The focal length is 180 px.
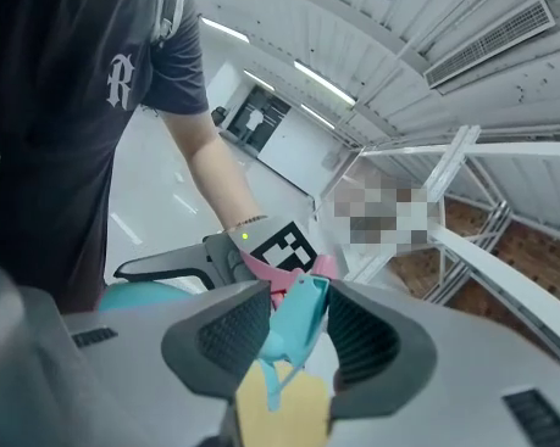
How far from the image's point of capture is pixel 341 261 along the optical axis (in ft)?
7.228

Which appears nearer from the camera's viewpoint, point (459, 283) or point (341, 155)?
point (459, 283)

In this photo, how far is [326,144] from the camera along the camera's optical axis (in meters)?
5.240

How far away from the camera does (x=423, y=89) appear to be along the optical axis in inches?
58.91

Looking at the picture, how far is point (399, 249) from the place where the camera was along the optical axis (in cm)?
80.6

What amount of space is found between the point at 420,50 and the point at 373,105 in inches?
77.27

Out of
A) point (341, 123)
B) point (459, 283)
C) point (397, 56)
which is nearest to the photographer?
point (459, 283)

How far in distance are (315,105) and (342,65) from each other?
101.26 inches

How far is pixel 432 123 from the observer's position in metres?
1.982

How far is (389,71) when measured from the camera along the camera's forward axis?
164.4 cm

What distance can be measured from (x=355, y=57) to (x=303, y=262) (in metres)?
3.071

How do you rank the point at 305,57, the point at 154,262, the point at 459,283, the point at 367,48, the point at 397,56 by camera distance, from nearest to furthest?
1. the point at 154,262
2. the point at 459,283
3. the point at 397,56
4. the point at 367,48
5. the point at 305,57

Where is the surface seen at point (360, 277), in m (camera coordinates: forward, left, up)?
(0.911, -0.415, -0.291)

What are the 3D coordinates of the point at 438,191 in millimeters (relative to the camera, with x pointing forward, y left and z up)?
(680, -746, 127)

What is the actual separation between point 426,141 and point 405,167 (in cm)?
116.9

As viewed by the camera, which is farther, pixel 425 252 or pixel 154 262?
pixel 425 252

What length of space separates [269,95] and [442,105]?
15.939 feet

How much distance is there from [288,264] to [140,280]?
139 millimetres

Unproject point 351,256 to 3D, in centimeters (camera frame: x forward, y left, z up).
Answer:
(115.7, -46.6, -22.5)

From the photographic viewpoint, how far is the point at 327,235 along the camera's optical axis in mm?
2801

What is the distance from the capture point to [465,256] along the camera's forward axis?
0.416 meters

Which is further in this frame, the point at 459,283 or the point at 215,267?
the point at 459,283

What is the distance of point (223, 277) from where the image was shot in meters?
0.182
